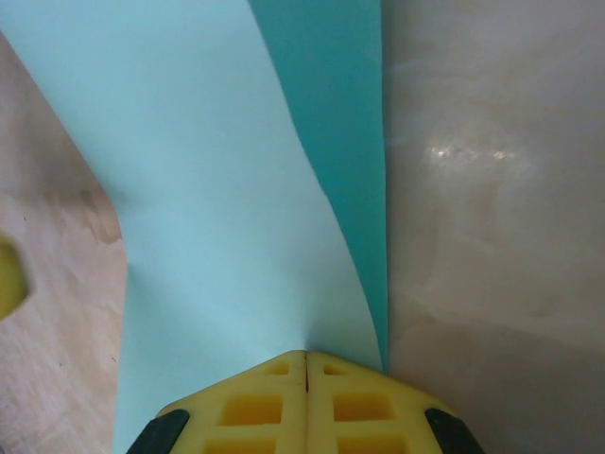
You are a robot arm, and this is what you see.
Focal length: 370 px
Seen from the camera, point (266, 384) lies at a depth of 7.3 cm.
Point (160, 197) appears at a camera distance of 11.3 cm.
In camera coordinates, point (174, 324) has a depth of 12.6 cm.
